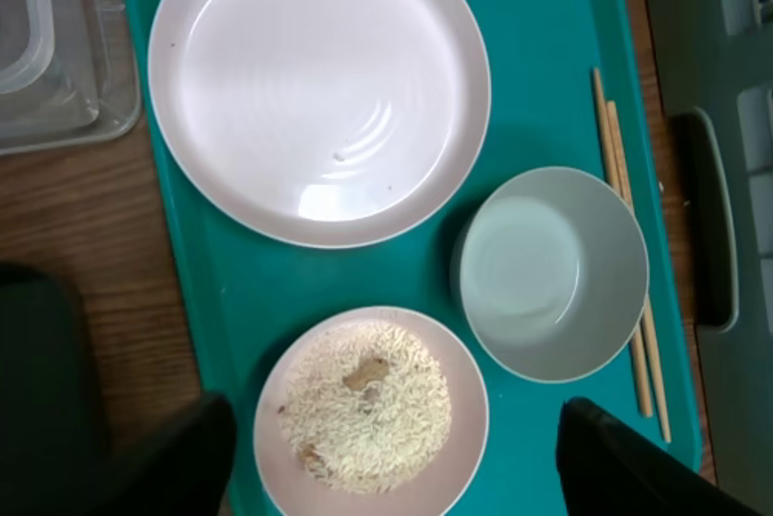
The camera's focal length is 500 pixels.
Which gripper-frame move puts the fingers right at the white plate near (x=321, y=68) in cm? Reply in plain English.
To get to the white plate near (x=321, y=68): 4.5 cm to the left, 3.5 cm up and 23.1 cm forward.
If I wanted my jaws lined up with the small white bowl near (x=548, y=261), how far would I slide sideways in cm? Tell me briefly.
Should be 9.7 cm to the right.
How far laterally do the gripper fingers have to travel to be aligned with the teal tray near (x=265, y=287) in cm? Tell me briefly.
Looks like 7.4 cm to the left.
Moving forward 10 cm along where it's aimed, does the hand stay short of the teal tray near (x=265, y=287)?
Yes
Is the gripper going to be short of the small white bowl near (x=548, y=261) even after moving 50 cm in the direction it points?
No
